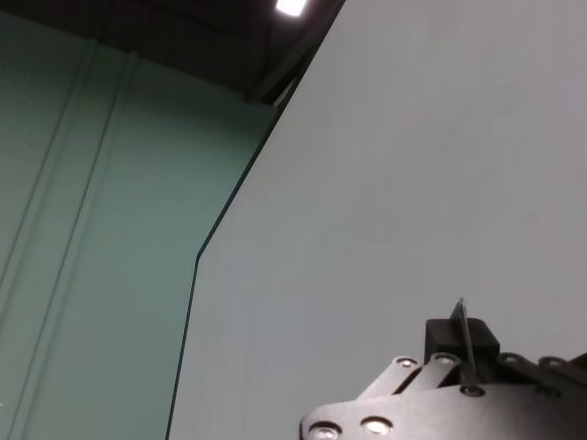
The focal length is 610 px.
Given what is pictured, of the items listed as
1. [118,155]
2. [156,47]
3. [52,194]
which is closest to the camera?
[52,194]

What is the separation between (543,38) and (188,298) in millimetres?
1444

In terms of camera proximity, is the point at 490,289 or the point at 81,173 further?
the point at 81,173

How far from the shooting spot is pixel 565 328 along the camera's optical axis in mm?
224

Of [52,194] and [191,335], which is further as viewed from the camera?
[52,194]

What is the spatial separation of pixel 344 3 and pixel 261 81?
171.9cm

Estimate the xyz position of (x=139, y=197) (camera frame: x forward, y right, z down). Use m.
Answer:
(1.758, -0.438, -0.065)

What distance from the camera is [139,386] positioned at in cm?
143.7

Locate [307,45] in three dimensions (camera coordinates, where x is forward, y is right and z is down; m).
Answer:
(2.105, 0.048, -0.593)

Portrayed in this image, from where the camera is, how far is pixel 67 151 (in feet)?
5.65

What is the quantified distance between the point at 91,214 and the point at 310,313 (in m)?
1.31

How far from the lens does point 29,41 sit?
1.89m

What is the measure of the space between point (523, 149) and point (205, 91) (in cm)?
199.5

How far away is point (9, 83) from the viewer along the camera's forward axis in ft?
5.78

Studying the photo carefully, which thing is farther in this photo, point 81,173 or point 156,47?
point 156,47

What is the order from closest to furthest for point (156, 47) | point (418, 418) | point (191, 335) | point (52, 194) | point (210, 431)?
1. point (418, 418)
2. point (210, 431)
3. point (191, 335)
4. point (52, 194)
5. point (156, 47)

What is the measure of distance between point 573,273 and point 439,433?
14.6 centimetres

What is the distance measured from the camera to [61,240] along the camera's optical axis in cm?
155.3

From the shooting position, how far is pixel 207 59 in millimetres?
2278

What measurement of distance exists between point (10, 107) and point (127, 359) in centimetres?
79.0

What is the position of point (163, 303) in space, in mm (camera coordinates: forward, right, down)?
(1596, -340, 218)

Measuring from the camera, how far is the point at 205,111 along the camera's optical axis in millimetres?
2119

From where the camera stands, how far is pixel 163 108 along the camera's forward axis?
6.626ft
